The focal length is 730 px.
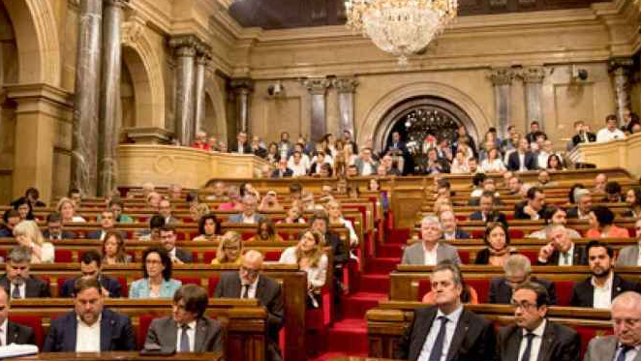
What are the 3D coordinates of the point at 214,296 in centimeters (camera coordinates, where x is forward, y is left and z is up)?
(444, 65, -71)

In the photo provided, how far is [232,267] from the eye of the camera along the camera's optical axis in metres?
4.66

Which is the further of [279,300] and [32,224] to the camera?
[32,224]

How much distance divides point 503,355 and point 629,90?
14850 millimetres

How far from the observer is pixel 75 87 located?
10575 millimetres

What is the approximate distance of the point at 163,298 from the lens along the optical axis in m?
3.86

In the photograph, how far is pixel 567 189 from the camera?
10059 mm

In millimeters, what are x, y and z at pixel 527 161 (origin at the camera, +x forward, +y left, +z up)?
(12722, -3464, 331)

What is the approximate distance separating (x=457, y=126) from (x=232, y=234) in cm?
1379

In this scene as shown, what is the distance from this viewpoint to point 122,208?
28.5ft

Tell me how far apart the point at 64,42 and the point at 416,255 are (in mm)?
7469

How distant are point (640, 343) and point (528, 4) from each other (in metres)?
15.9

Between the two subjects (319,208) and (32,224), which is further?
(319,208)

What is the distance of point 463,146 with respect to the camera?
12951 mm

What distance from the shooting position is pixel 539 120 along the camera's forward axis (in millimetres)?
16948

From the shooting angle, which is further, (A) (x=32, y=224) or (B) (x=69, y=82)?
(B) (x=69, y=82)

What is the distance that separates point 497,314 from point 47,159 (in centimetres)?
828

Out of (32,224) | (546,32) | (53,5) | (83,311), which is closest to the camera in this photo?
(83,311)

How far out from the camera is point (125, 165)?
12231 millimetres

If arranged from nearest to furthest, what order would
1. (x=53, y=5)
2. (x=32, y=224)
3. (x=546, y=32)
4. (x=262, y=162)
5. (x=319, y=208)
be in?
(x=32, y=224) < (x=319, y=208) < (x=53, y=5) < (x=262, y=162) < (x=546, y=32)

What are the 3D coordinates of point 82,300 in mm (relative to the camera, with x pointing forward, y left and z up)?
(3315, 1099, -557)

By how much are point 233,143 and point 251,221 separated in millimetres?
11114

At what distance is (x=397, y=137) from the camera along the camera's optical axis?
1450 cm
